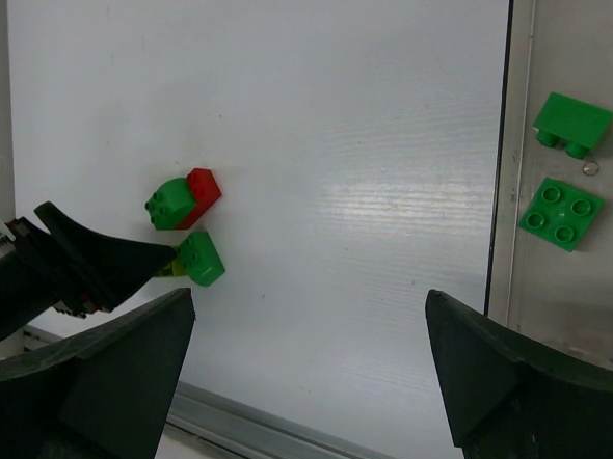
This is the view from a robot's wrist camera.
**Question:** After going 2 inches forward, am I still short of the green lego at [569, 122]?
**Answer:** yes

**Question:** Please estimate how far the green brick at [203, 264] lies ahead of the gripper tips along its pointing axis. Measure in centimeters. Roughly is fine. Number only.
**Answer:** 16

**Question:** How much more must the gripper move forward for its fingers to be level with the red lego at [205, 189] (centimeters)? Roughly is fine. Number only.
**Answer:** 21

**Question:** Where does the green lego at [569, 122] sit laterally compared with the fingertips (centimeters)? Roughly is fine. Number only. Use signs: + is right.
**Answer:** 13

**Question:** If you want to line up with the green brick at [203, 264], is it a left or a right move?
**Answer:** left

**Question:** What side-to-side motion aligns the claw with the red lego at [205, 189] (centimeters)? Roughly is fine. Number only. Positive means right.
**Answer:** -11

